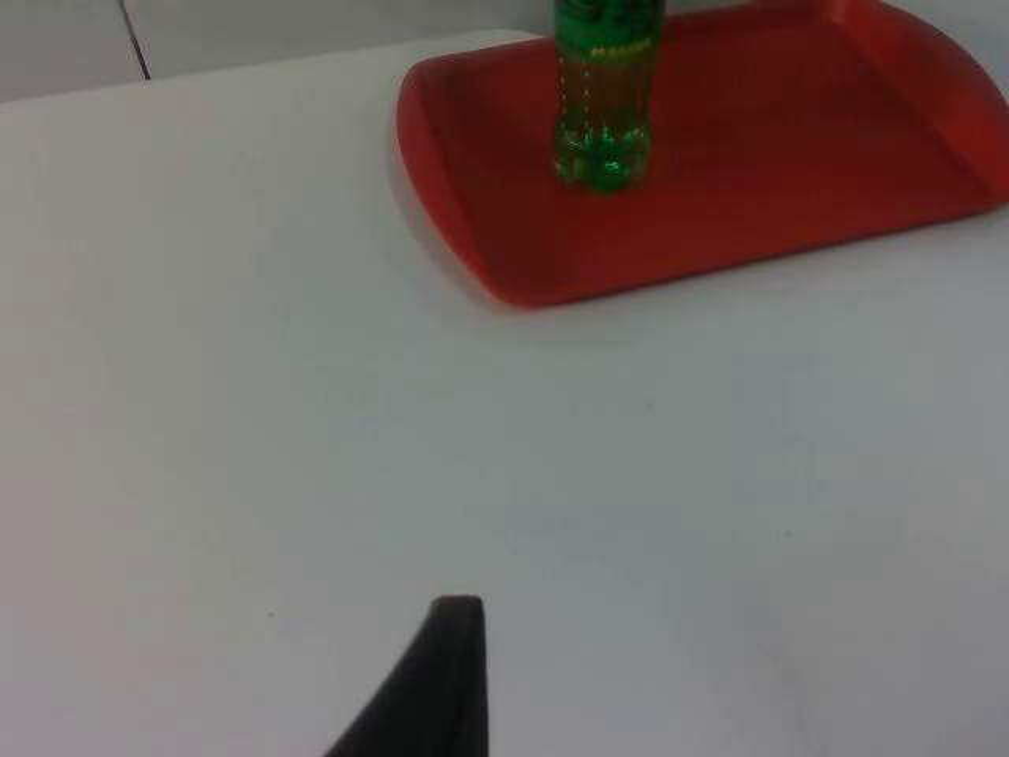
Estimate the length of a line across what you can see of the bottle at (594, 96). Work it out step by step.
Actual size: about 5.2 cm
Edge pixels: (560, 96), (648, 96)
Size in pixels = 648 - 560 = 88 px
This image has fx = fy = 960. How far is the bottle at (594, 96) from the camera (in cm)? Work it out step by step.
Distance = focal length * actual size / size in pixels = 960 * 5.2 / 88 = 56.7 cm
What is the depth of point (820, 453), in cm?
48.7
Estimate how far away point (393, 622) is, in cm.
43.1
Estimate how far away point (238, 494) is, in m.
0.48
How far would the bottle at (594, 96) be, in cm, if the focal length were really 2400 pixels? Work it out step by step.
Distance = focal length * actual size / size in pixels = 2400 * 5.2 / 88 = 141.8 cm
